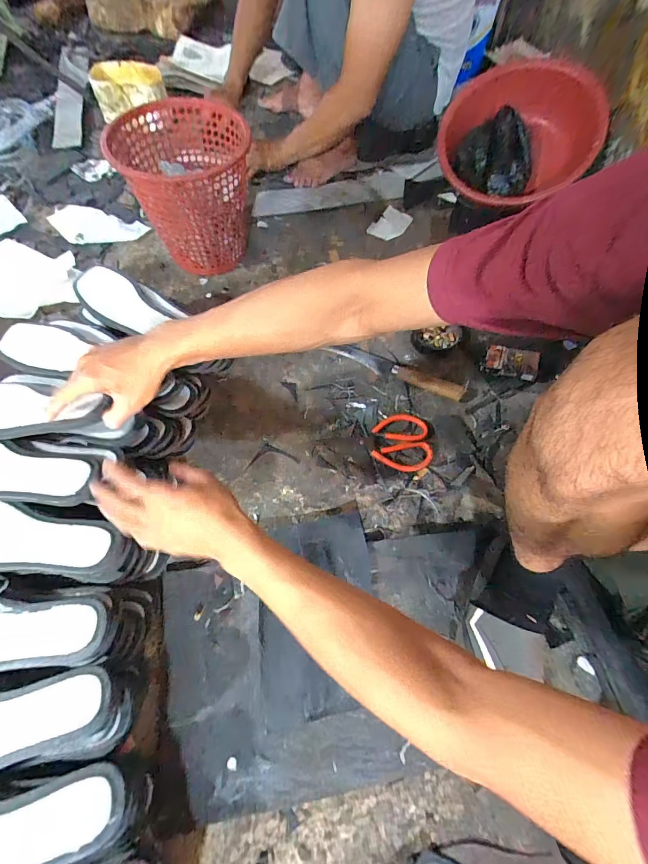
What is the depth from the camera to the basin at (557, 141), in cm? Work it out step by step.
Edges: (437, 134), (607, 134)
Real size parallel to the image plane ≈ 40.9 cm
Size in pixels = 607 − 437 = 170 px
Focal length ≈ 370 px
Distance from the camera = focal length × real size ÷ size in pixels = 370 × 40.9 ÷ 170 = 89.0 cm
